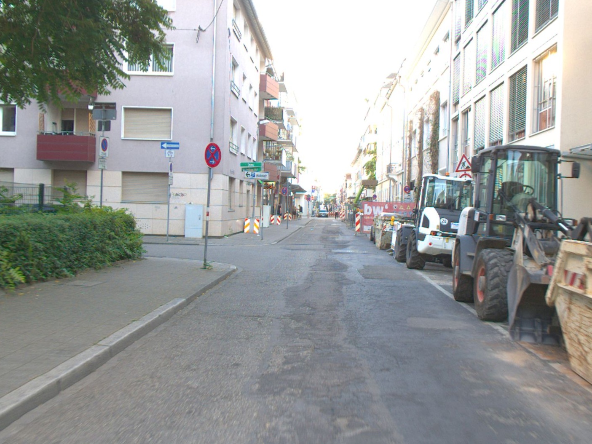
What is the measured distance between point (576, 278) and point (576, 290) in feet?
0.39

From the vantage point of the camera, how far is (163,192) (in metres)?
31.0

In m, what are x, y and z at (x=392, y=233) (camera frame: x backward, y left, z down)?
(-26.38, -3.72, 0.42)

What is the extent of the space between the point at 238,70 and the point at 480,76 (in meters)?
12.1

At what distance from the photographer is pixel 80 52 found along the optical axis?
13.9m

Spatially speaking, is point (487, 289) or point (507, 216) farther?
point (507, 216)

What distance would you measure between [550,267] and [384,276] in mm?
7057

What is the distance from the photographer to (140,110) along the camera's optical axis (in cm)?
3091

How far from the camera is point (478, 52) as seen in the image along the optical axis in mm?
31940

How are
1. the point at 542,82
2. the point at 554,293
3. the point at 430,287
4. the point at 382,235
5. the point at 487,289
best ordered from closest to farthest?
the point at 554,293, the point at 487,289, the point at 430,287, the point at 542,82, the point at 382,235

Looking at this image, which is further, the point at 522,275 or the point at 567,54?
the point at 567,54

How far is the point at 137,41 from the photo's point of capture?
48.1 feet

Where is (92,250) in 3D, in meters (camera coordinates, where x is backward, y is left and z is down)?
(-14.45, 4.30, 0.58)

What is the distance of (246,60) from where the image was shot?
37960 millimetres

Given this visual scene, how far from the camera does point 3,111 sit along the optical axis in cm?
3119

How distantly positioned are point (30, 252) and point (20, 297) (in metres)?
1.78

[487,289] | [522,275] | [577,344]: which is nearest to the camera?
[577,344]

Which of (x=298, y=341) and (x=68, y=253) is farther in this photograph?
(x=68, y=253)

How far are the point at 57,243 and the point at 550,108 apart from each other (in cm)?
1567

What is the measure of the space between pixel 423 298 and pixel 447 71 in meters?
31.0

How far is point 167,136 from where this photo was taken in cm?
3079

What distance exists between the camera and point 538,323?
27.7 ft

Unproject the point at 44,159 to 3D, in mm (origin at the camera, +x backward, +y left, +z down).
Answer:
(-30881, 11416, -2689)
